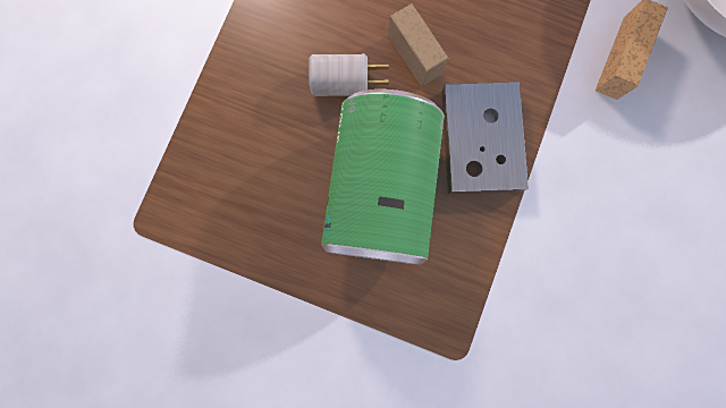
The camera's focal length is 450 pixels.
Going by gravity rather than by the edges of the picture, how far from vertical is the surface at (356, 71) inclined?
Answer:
86°
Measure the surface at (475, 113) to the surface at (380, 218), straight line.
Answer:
13.0 centimeters
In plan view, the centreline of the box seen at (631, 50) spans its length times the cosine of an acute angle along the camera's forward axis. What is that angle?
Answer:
25°
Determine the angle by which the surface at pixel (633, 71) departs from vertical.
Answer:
90°
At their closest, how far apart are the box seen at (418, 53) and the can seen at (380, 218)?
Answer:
3.3 centimeters
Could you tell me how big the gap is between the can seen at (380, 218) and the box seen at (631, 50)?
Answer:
13.6 centimeters
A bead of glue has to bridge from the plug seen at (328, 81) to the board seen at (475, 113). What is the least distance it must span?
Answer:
4.4 centimeters
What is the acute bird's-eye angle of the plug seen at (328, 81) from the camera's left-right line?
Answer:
0°
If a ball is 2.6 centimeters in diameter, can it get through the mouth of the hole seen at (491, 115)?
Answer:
no
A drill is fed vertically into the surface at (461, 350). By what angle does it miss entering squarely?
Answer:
1°
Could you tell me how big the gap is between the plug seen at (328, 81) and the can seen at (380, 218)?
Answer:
1.6 centimeters
